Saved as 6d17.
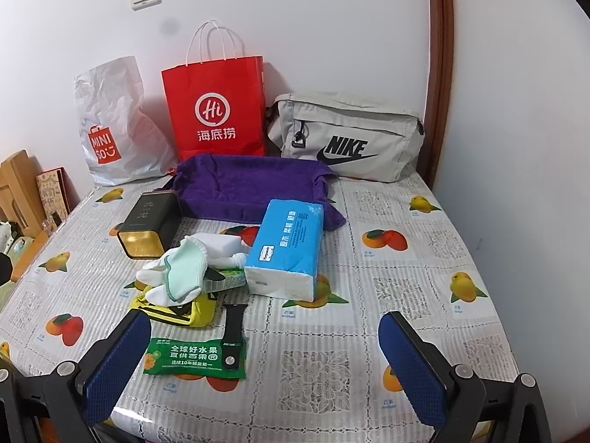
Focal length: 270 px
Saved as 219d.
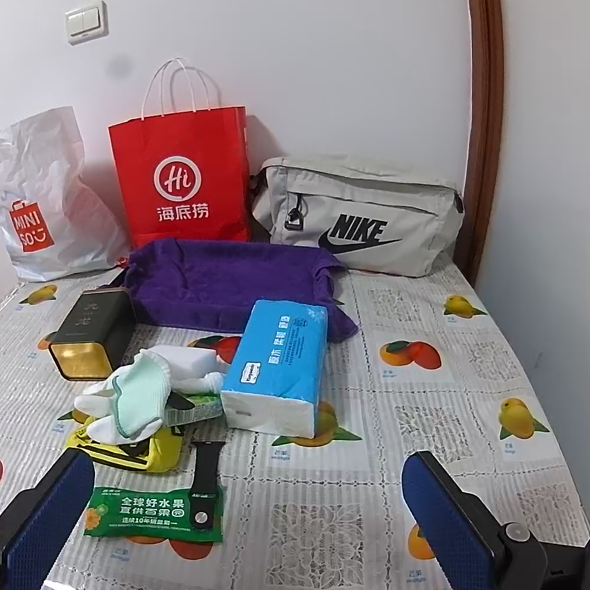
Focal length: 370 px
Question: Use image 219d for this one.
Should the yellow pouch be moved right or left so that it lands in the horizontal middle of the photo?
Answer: right

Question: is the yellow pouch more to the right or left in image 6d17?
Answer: left

